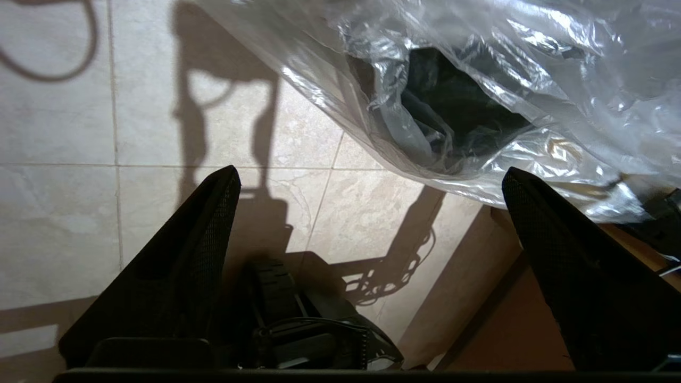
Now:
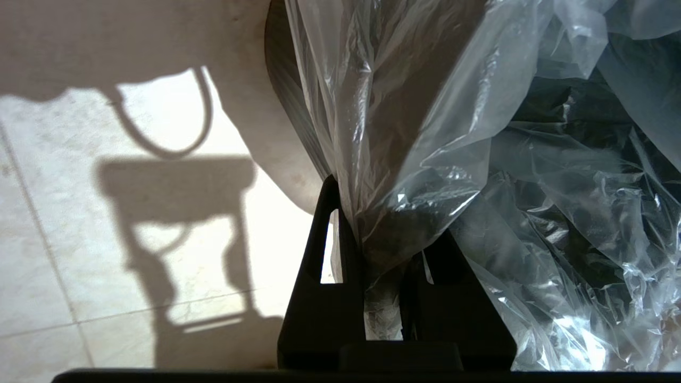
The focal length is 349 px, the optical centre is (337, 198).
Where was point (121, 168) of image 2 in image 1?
[193, 13]
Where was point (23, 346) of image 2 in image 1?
[65, 179]
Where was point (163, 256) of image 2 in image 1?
[206, 111]
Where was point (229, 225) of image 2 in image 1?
[265, 95]
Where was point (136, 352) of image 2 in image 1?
[159, 211]
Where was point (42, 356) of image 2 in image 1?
[78, 195]
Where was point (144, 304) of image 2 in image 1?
[178, 160]
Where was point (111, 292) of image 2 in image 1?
[154, 139]
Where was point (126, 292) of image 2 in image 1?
[166, 143]
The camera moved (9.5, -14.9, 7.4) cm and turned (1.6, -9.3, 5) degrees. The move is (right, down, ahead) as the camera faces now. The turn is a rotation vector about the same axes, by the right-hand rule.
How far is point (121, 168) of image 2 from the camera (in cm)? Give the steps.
Same point in image 1: (193, 13)
Lens distortion: small
With the camera's turn undone = (193, 13) rotated by (-1.6, 9.3, -5) degrees = (243, 45)
Shift in y = 45 - 168 = -123 px
Pixels from centre = 45 - 198 = -153 px
Depth = (focal length * move down - pixels from centre * move ahead) / shift = (349 * (-14.9) - (-153) * 7.4) / (-123) = (-5200.1 - (-1132.2)) / (-123) = -4067.9 / (-123) = 33.1 cm
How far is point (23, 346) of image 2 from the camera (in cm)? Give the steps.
Same point in image 1: (65, 179)
Lens distortion: small
With the camera's turn undone = (65, 179) rotated by (-1.6, 9.3, -5) degrees = (146, 209)
Shift in y = 209 - 346 = -137 px
Pixels from centre = 209 - 198 = 11 px
Depth = (focal length * move down - pixels from centre * move ahead) / shift = (349 * (-14.9) - 11 * 7.4) / (-137) = (-5200.1 - 81.4) / (-137) = -5281.5 / (-137) = 38.6 cm
